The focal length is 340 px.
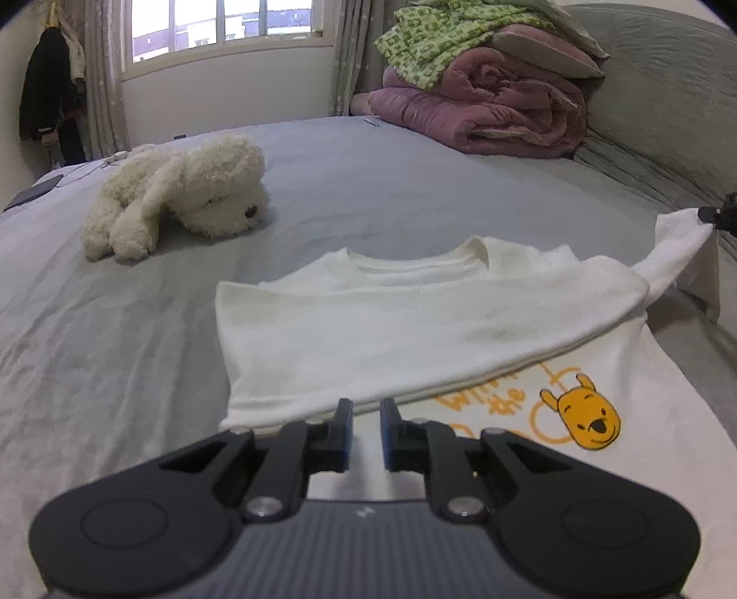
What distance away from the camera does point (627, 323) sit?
243 mm

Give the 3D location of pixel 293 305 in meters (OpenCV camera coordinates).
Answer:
(-0.052, -0.013, 0.246)

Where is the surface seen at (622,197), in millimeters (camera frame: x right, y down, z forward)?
(590, -288, 587)

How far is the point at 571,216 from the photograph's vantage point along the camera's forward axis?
464mm

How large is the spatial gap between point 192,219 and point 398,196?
0.279 m

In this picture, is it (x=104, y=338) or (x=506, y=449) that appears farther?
(x=104, y=338)

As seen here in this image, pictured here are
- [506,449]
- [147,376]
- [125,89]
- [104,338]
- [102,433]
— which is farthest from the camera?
[125,89]

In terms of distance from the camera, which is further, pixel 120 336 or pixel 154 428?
pixel 120 336

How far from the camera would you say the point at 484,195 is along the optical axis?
49.7cm

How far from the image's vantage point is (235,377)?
184 millimetres

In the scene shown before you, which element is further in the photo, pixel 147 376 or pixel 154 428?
pixel 147 376

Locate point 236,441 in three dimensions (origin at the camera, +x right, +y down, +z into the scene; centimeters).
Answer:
(-3.4, 3.1, 8.4)

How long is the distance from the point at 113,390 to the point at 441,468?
22.7 cm

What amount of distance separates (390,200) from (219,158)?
0.233m

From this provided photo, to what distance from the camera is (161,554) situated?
40mm

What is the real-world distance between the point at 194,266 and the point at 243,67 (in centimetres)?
209.0

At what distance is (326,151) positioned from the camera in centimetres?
67.4

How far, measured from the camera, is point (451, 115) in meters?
0.729

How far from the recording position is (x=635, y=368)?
211mm

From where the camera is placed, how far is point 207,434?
17.5 centimetres

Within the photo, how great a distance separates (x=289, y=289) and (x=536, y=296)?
0.668ft

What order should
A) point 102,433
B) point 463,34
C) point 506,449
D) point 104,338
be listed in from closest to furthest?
point 506,449
point 102,433
point 104,338
point 463,34

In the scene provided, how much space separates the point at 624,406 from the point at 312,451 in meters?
0.217
